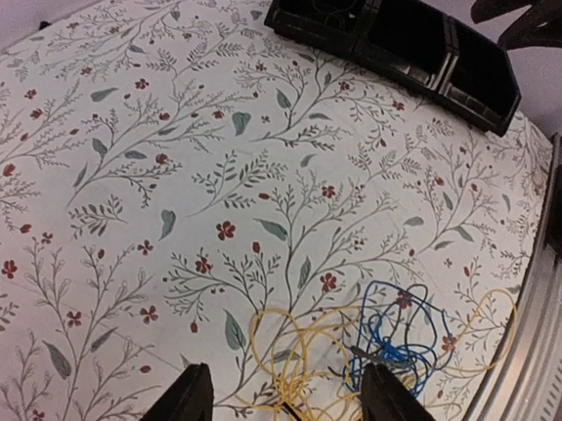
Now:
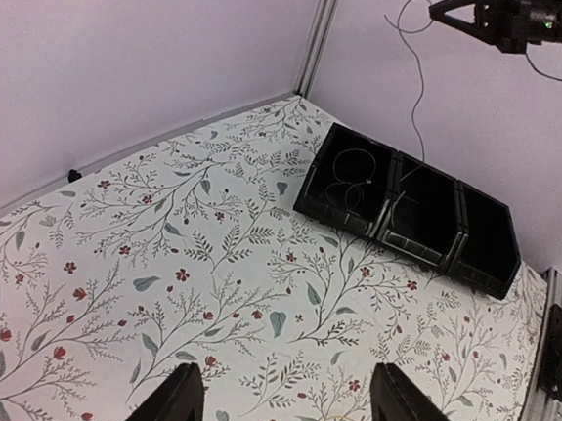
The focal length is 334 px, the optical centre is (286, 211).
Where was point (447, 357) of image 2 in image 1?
[440, 182]
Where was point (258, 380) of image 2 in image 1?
[213, 177]
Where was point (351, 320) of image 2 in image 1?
[326, 126]
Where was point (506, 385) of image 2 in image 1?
[511, 229]
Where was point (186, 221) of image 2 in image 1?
[151, 42]
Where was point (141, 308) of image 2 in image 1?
[95, 115]
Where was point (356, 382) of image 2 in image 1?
[330, 188]
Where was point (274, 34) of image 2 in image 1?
out of view
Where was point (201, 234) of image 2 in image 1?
[166, 50]
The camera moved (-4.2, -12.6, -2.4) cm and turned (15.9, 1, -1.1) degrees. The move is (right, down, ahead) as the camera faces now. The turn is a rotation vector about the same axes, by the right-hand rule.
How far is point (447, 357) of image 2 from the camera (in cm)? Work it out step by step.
Same point in image 1: (440, 182)
Lens distortion: too large to triangulate
Depth by eye: about 37.8 cm
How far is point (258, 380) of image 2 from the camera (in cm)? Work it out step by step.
Same point in image 1: (213, 177)
Lens distortion: too large to triangulate
Depth by eye: about 31.6 cm
